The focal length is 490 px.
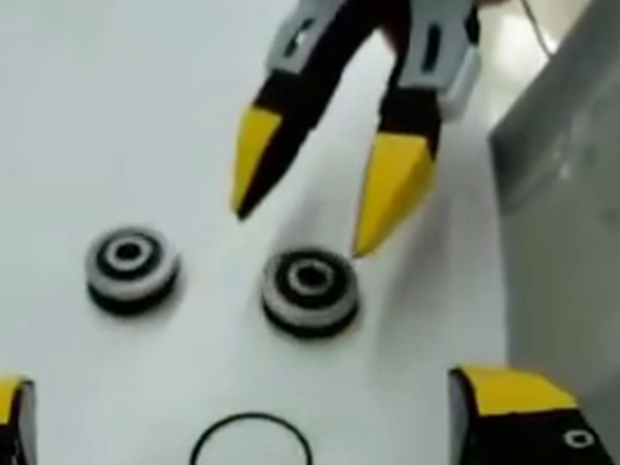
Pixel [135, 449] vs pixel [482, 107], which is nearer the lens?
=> Pixel [135, 449]
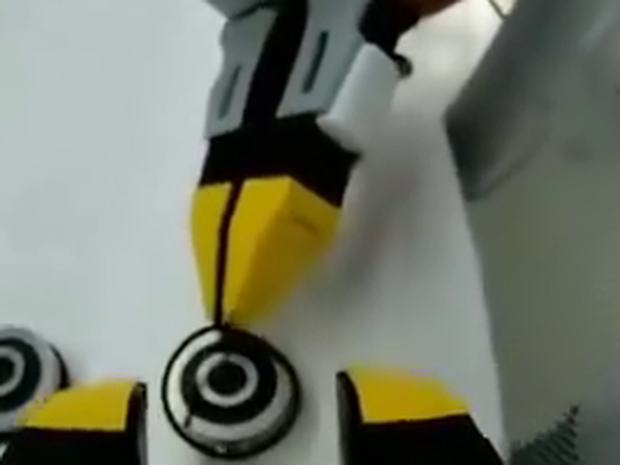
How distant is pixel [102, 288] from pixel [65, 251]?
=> 3.0 cm
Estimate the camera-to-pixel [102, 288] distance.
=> 19.3 cm
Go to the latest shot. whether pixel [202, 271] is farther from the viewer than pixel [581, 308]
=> Nope
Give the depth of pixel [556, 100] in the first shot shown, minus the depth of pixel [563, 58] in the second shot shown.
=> 7.7 cm
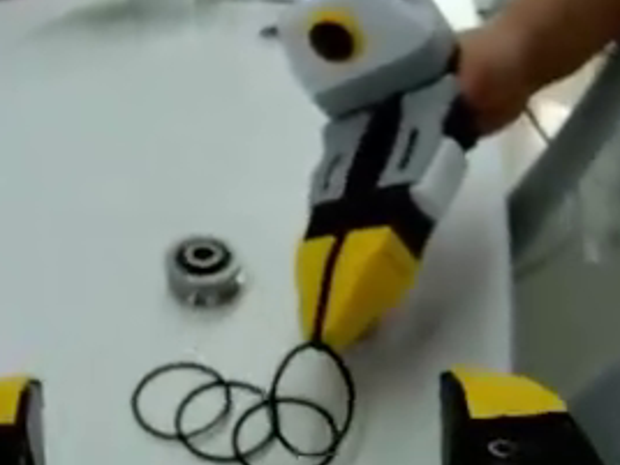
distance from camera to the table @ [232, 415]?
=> 20.5 cm
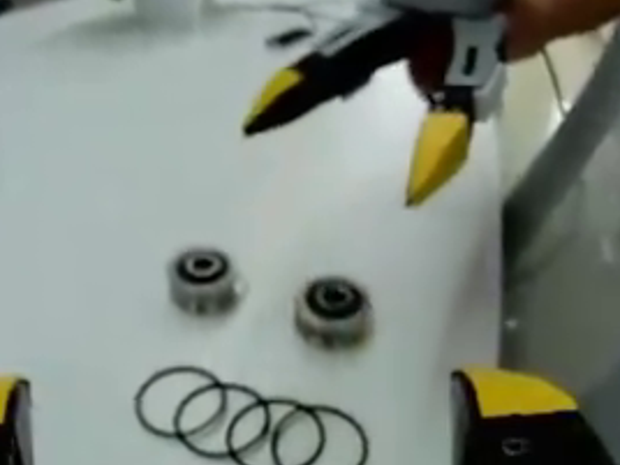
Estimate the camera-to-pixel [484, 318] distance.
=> 27.9 cm
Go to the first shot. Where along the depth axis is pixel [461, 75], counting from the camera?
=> 18.7 cm
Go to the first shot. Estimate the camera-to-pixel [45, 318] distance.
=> 19.8 cm
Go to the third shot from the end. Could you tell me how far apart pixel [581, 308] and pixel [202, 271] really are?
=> 17.4 cm
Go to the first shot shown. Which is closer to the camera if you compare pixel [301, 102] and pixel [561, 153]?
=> Pixel [301, 102]
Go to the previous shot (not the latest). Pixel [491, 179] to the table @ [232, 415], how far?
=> 29.4 cm
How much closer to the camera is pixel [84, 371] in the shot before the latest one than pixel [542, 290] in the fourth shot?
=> 11.6 cm
